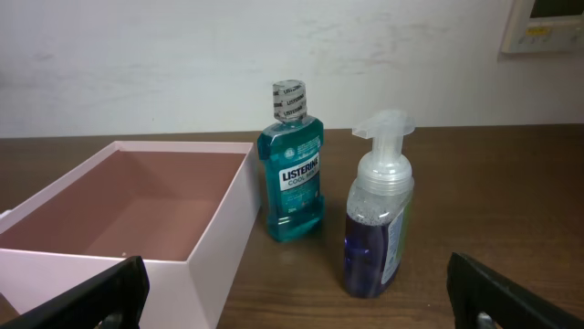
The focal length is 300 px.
Quick one: depth of the mouthwash bottle at pixel 290,140?
Approximately 288 mm

